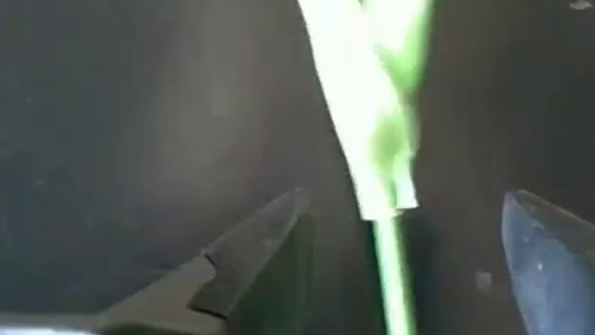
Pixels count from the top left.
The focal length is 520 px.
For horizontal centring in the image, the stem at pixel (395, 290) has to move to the left.
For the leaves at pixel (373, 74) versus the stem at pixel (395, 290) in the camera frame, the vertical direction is up.
